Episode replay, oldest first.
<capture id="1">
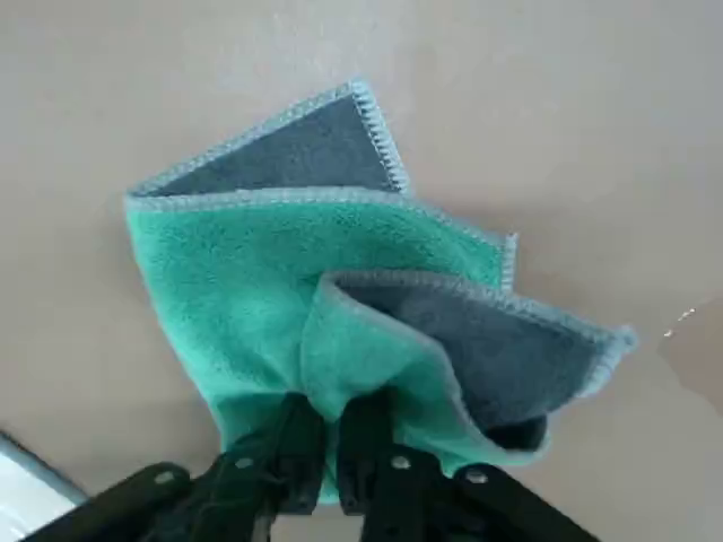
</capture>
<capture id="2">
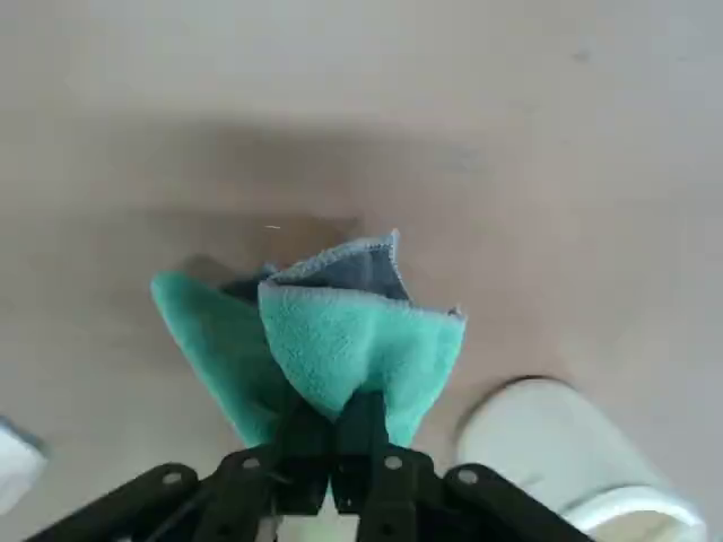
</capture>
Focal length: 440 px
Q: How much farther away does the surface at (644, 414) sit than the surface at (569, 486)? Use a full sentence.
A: The distance from the camera to the surface at (644, 414) exceeds that to the surface at (569, 486) by 6.3 inches.
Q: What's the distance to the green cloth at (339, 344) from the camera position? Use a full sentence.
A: The green cloth at (339, 344) lies at roughly 5.2 inches from the camera.
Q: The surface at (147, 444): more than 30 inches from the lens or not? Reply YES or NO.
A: NO.
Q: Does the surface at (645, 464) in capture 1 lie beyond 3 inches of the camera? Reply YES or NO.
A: YES.
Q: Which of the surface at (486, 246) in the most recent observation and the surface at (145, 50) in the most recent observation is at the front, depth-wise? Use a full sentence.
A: Of the surface at (486, 246) in the most recent observation and the surface at (145, 50) in the most recent observation, the one in front from the camera's view is the surface at (145, 50) in the most recent observation.
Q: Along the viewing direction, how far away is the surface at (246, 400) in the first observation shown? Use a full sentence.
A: The depth of the surface at (246, 400) in the first observation shown is 6.1 inches.
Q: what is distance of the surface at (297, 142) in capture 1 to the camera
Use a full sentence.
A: The surface at (297, 142) in capture 1 lies at roughly 5.8 inches from the camera.
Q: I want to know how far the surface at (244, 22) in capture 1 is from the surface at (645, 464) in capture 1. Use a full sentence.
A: The surface at (645, 464) in capture 1 lies at a distance from the surface at (244, 22) in capture 1 of about 9.4 inches.
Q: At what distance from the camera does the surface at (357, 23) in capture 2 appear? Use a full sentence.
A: The estimated depth of the surface at (357, 23) in capture 2 from the camera is 9.5 inches.
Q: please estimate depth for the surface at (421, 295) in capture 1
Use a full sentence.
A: Seen from the camera, the surface at (421, 295) in capture 1 lies at a depth of 6.0 inches.
